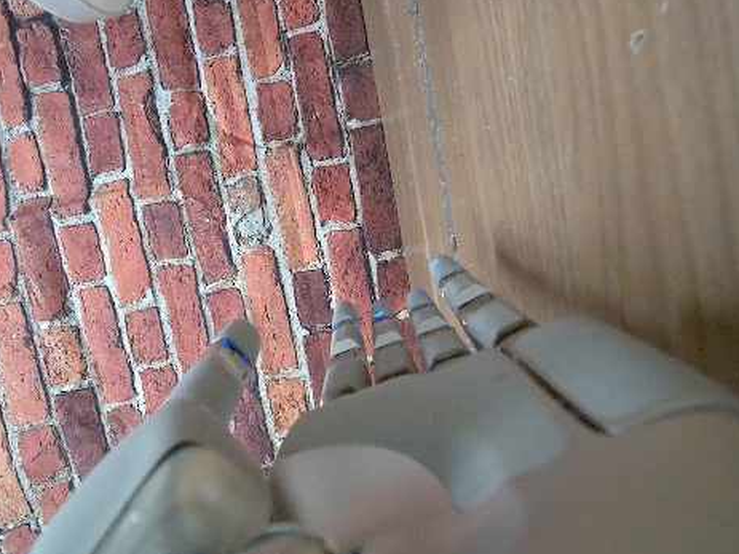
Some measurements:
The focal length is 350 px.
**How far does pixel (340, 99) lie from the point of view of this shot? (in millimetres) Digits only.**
558

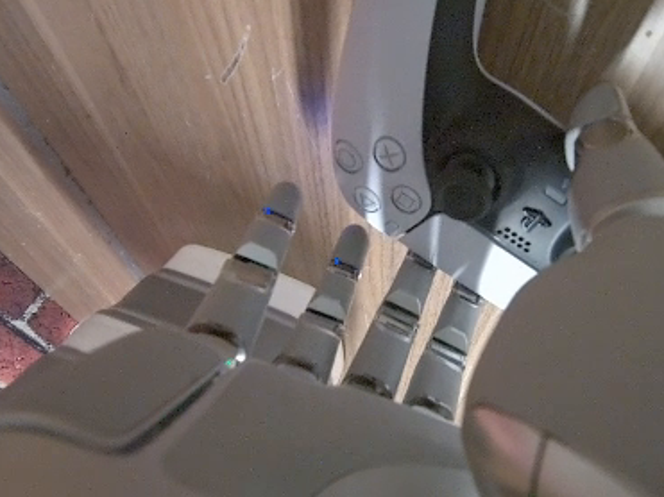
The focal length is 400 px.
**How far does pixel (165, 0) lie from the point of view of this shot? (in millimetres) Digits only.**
205

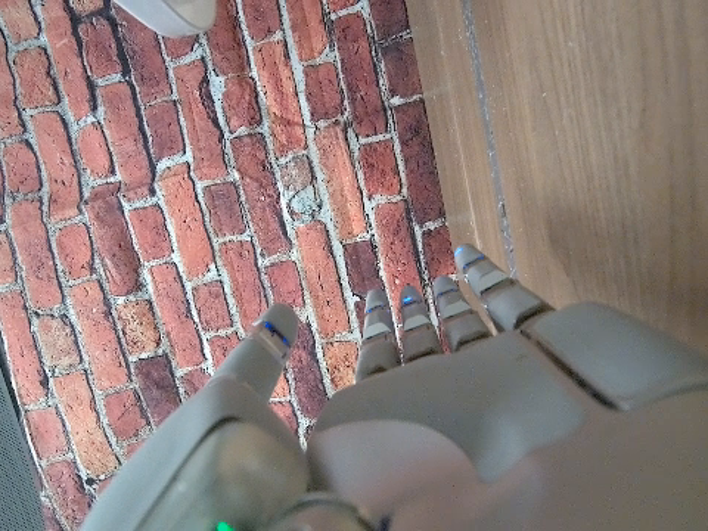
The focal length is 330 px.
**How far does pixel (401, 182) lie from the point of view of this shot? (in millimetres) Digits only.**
546

